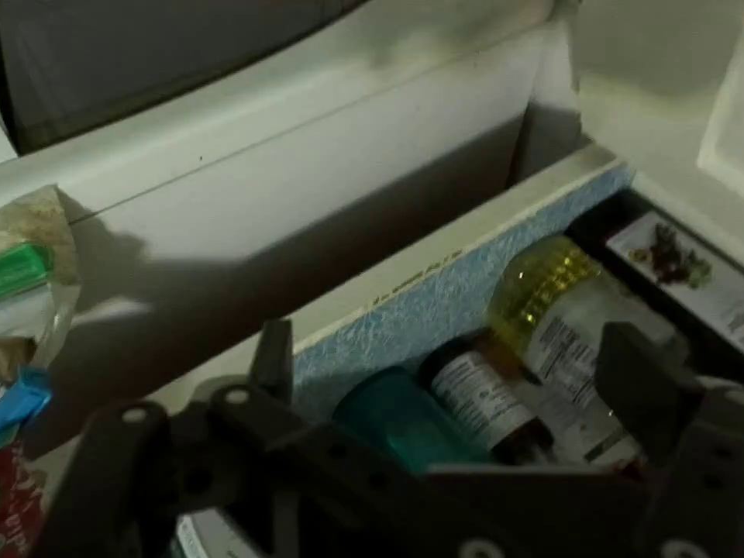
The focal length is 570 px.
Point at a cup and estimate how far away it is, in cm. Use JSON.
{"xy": [406, 419], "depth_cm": 36.9}
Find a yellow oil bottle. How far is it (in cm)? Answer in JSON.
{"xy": [545, 302], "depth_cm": 36.7}
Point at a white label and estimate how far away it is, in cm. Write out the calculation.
Location: (480, 399)
Edges: (447, 363), (510, 433)
Apparent size = sqrt((510 - 447)^2 + (433 - 363)^2) = 94 px
Physical size: about 6.3 cm
Depth = focal length * physical size / apparent size = 570 * 6.3 / 94 = 38.2 cm
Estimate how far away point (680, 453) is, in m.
0.09
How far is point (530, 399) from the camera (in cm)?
41.9
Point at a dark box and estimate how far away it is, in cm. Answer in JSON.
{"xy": [720, 294], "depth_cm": 34.6}
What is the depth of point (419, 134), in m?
0.39
